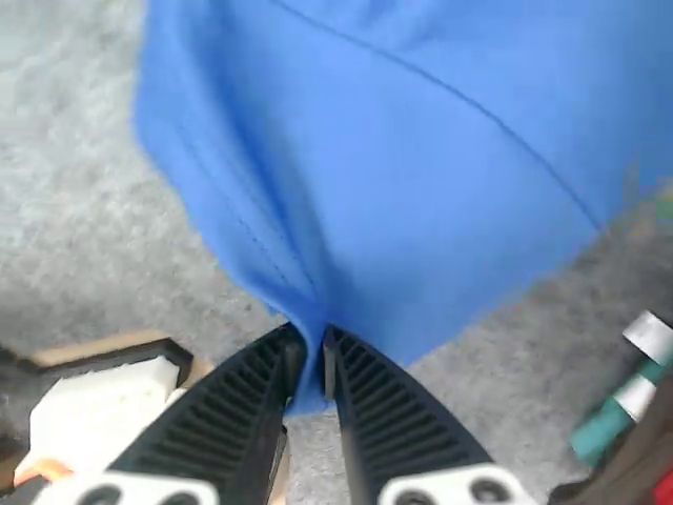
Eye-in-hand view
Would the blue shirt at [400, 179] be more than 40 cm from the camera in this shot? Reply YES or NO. NO
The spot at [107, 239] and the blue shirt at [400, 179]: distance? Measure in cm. Around 10.9 cm
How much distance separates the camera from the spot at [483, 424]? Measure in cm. Around 21.7 cm
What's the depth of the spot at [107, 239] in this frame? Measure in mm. Around 178 mm
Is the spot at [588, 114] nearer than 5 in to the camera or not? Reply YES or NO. NO
